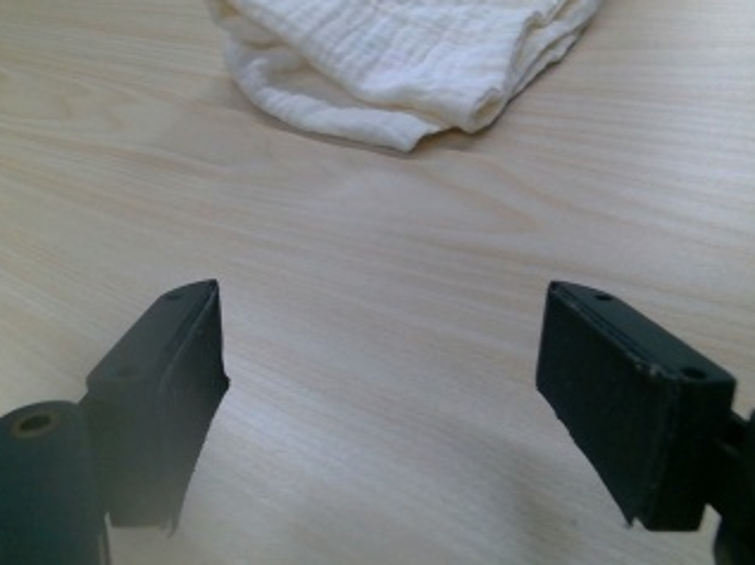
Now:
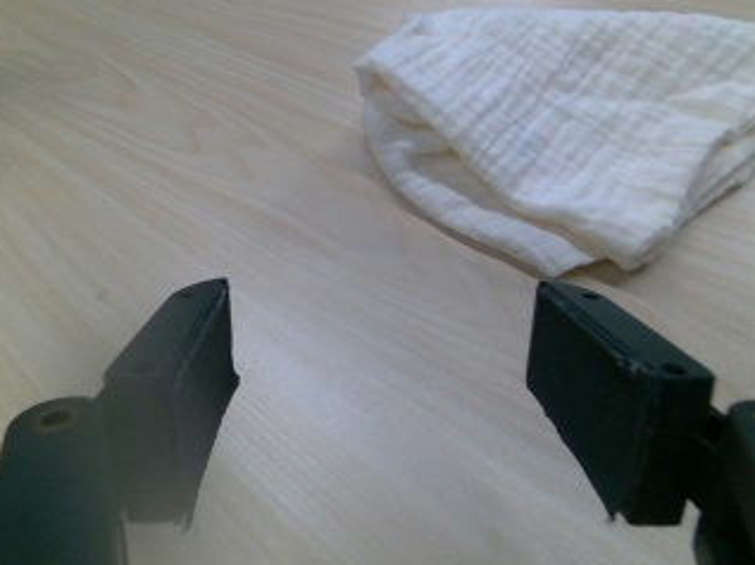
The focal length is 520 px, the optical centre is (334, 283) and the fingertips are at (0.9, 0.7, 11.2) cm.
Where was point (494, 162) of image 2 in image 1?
[339, 60]
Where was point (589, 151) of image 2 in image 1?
[427, 47]
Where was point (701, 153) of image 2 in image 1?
[517, 31]
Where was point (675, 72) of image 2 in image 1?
out of view
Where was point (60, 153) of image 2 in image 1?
out of view
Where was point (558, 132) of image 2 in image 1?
[397, 34]
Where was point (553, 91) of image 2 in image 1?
[388, 3]
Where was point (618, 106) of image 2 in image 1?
[447, 10]
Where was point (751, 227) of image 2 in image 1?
[570, 89]
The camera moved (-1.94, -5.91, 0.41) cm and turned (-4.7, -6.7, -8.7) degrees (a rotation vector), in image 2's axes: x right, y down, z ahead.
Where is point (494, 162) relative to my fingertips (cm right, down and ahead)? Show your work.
In image 1: (339, 60)
Lens distortion: small
Corrected for the turn = (339, 60) rotated by (4.7, 6.7, 8.7) degrees = (440, 13)
Shift in y = 13 - 162 = -149 px
Pixels from centre = 13 - 283 = -270 px
Depth = (focal length · move down - pixels from centre · move ahead) / shift = (520 · (-5.91) - (-270) · 0.41) / (-149) = (-3073.2 - (-110.7)) / (-149) = -2962.5 / (-149) = 19.9 cm
Right of the camera = (x - centre x) · depth / focal length = (494 - 334) · 19.9 / 520 = 6.1 cm
Down from the camera = (y - centre y) · depth / focal length = (162 - 283) · 19.9 / 520 = -4.6 cm
Offset = (right, down, depth) - fingertips = (6.1, -4.6, 19.9) - (0.9, 0.7, 11.2) = (5.2, -5.3, 8.7) cm
Between the fingers? no
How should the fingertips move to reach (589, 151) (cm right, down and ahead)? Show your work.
In image 1: (427, 47)
Lens distortion: small
Corrected for the turn = (427, 47) rotated by (4.7, 6.7, 8.7) degrees = (538, 8)
Shift in y = 8 - 151 = -143 px
Pixels from centre = 8 - 283 = -275 px
Depth = (focal length · move down - pixels from centre · move ahead) / shift = (520 · (-5.91) - (-275) · 0.41) / (-143) = (-3073.2 - (-112.75)) / (-143) = -2960.45 / (-143) = 20.7 cm
Right of the camera = (x - centre x) · depth / focal length = (589 - 334) · 20.7 / 520 = 10.2 cm
Down from the camera = (y - centre y) · depth / focal length = (151 - 283) · 20.7 / 520 = -5.3 cm
Offset = (right, down, depth) - fingertips = (10.2, -5.3, 20.7) - (0.9, 0.7, 11.2) = (9.3, -6.0, 9.5) cm
Between the fingers? no
